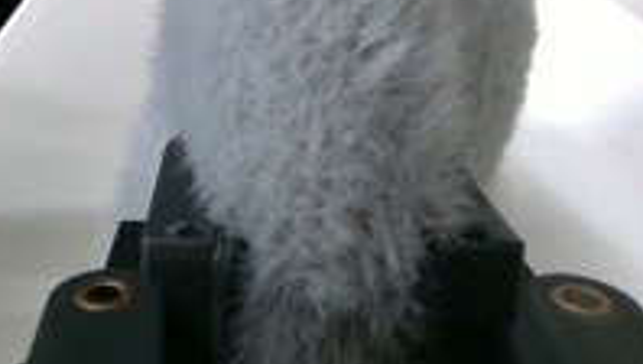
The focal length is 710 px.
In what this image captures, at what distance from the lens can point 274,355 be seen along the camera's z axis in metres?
0.082

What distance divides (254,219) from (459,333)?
0.083ft

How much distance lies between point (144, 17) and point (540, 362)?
17.3 centimetres

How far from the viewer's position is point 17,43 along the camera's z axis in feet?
0.656

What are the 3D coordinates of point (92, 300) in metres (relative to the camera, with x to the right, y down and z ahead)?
(-0.024, 0.012, 0.072)

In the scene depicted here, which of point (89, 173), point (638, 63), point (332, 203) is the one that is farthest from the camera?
point (89, 173)

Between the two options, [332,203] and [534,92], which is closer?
[332,203]

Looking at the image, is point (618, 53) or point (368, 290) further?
point (618, 53)

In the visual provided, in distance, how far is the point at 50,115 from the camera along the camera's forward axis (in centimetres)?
21.6

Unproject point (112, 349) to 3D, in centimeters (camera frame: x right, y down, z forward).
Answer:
(-1.9, 1.5, 6.4)

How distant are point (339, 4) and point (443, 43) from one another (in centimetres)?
1.3

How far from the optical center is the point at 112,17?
207mm

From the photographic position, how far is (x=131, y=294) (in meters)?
0.072

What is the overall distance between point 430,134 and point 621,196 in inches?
4.76

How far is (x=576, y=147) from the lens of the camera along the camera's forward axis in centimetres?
19.5

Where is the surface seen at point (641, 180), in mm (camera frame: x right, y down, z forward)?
(77, -1, 184)

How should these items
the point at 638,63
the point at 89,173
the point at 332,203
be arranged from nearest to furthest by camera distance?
the point at 332,203 → the point at 638,63 → the point at 89,173

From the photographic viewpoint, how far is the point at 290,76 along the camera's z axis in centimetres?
8.0

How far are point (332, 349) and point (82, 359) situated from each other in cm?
2.9

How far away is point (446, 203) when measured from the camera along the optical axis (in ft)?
0.267

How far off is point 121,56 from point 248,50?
0.146m

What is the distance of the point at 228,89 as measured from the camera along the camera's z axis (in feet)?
0.270
